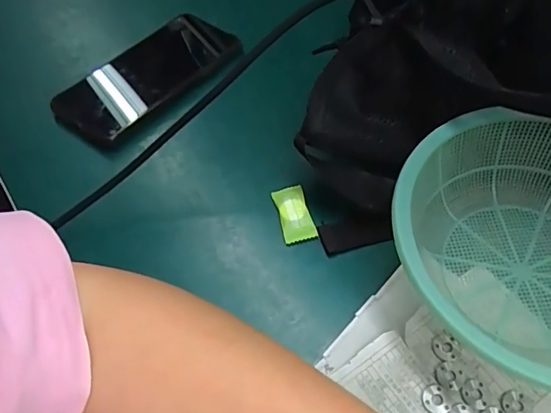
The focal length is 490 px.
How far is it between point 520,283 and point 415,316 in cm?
7.9

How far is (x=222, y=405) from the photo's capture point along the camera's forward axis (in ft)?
0.703

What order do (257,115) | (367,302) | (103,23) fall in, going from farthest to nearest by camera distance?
1. (103,23)
2. (257,115)
3. (367,302)

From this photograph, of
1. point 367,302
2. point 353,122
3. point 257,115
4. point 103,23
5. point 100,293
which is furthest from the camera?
point 103,23

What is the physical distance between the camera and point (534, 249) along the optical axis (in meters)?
0.333

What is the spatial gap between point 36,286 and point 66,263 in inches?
0.84

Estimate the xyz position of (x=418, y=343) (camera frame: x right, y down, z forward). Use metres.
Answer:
(0.089, 0.085, 0.299)

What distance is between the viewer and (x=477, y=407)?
0.277 m

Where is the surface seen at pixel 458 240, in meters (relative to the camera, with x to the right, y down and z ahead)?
(0.130, 0.024, 0.341)

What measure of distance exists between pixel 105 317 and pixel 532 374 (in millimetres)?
210

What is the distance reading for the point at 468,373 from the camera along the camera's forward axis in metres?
0.288

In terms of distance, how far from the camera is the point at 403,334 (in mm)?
300

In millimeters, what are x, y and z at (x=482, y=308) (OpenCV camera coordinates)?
(133, 66, 307)

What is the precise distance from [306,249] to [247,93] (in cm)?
13.2

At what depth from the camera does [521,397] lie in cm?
27.9

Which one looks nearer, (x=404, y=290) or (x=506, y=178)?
(x=404, y=290)

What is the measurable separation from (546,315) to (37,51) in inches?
20.49

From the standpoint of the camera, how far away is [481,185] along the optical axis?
354 mm

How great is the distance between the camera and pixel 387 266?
12.83 inches

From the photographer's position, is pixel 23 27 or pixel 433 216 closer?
pixel 433 216

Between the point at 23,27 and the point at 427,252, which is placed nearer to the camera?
the point at 427,252

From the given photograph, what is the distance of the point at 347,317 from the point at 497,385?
0.097 m

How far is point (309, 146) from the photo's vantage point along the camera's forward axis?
34.1cm
